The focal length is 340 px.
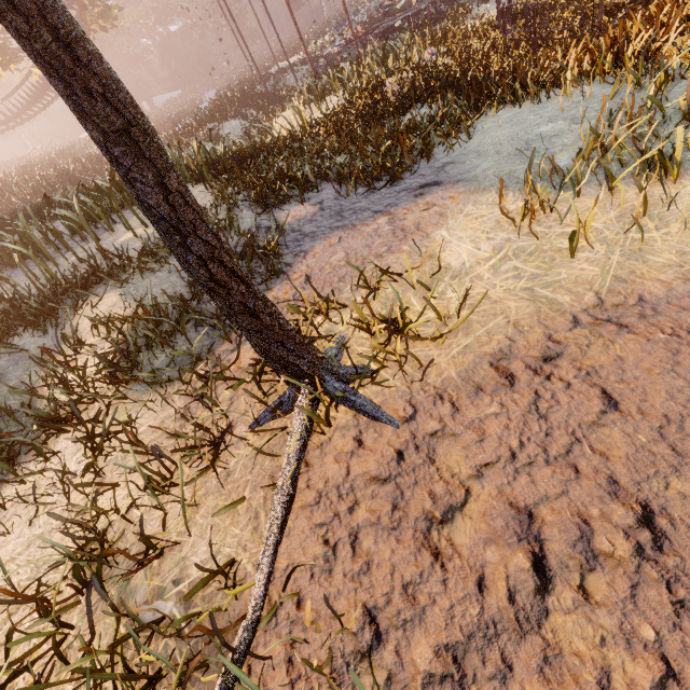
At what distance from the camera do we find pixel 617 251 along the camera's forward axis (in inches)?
89.0

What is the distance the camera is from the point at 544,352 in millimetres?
1998

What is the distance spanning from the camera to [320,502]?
190cm

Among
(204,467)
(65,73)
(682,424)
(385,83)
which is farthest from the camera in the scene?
(385,83)

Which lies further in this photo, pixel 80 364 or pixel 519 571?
pixel 80 364

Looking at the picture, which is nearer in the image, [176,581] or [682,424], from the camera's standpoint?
[682,424]

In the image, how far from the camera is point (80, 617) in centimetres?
188

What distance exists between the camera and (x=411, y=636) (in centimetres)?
139

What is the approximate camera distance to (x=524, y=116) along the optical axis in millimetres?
4168

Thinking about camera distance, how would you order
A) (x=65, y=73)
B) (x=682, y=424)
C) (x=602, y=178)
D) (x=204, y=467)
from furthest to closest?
(x=602, y=178) → (x=204, y=467) → (x=682, y=424) → (x=65, y=73)

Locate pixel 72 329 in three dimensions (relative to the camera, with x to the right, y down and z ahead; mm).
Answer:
(-2951, -169, 3740)

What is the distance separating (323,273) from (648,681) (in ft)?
10.6

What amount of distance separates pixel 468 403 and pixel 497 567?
0.80 m

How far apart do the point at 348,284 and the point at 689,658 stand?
2.84m

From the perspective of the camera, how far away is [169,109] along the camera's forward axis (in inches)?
2151

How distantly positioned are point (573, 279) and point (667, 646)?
186 centimetres

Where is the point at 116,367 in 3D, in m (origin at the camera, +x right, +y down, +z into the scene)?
(-2.02, 0.20, 3.05)

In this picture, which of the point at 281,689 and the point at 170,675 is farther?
the point at 170,675

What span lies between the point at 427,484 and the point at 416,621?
56 cm

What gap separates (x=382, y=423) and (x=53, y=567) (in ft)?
6.83

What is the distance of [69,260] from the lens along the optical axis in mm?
6902

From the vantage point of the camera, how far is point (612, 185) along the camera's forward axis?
257 cm

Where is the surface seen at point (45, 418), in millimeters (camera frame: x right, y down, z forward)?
(-2576, 636, 2971)
